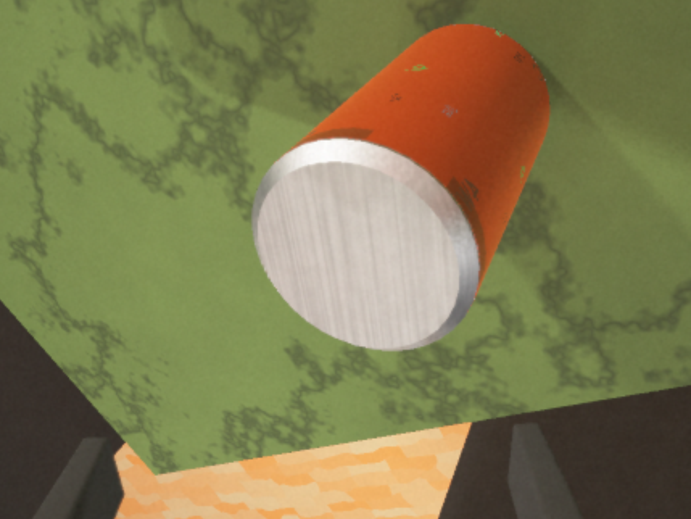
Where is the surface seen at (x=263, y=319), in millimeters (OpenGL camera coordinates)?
(-47, -35, -387)

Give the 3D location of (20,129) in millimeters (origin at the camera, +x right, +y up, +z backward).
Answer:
(-182, 72, -383)

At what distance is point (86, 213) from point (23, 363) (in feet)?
0.95

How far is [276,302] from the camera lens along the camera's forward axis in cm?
37.5

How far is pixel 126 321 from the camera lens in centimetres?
44.0

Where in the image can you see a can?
[405,190]

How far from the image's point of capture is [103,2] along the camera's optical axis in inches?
12.41

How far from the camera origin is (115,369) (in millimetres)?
476

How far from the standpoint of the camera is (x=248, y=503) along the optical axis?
1804 millimetres

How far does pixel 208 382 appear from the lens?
440mm

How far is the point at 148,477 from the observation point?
1.94m

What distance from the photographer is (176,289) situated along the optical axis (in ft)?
1.32
